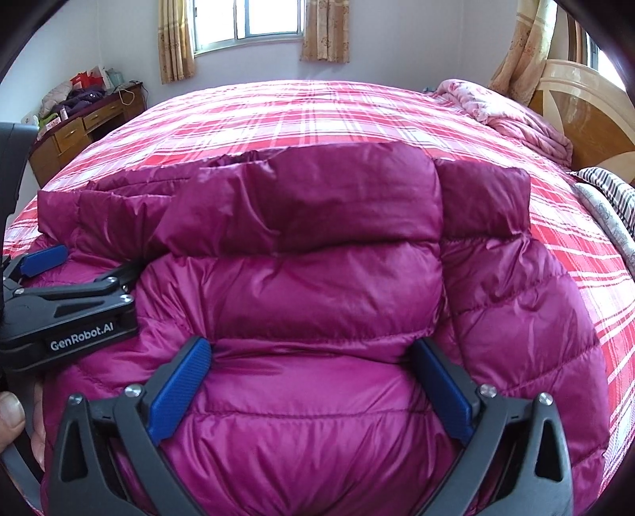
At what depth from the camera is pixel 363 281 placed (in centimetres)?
10.1

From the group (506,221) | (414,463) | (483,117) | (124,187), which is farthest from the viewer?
(483,117)

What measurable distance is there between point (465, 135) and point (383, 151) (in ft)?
1.605

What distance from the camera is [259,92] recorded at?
62.7 cm

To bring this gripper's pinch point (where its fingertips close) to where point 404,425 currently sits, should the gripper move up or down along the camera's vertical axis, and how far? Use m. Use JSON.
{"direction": "down", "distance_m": 0.022}

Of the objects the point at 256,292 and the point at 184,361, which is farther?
the point at 256,292

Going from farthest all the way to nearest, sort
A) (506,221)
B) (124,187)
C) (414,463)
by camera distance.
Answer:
(124,187) > (506,221) > (414,463)

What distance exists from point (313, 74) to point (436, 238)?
6.806 feet

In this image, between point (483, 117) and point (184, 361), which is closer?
point (184, 361)

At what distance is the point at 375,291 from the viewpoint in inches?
3.91

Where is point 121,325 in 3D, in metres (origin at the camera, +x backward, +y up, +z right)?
(-0.085, -0.026, -0.086)

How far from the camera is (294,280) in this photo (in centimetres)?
10.7

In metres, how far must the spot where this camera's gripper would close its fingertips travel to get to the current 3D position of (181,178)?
0.127

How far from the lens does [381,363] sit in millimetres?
95

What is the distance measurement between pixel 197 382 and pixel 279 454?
0.145 ft

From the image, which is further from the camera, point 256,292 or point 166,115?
point 166,115

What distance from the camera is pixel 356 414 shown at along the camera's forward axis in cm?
7.7

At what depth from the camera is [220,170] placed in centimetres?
11.7

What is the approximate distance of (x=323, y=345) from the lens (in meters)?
0.097

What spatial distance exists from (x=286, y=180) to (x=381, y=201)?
0.045 metres

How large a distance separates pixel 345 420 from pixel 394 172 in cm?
10.7

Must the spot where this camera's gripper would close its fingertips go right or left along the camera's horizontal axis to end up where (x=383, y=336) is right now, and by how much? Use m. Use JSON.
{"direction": "right", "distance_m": 0.031}

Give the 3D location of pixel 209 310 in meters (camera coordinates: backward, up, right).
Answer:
(-0.106, -0.019, -0.047)

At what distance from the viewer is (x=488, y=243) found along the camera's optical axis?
102mm

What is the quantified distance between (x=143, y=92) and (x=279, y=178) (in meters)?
2.646

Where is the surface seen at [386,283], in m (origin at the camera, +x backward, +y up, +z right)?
(-0.100, -0.006, 0.033)

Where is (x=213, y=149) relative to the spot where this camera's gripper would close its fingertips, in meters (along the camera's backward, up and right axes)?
(-0.161, 0.204, -0.134)
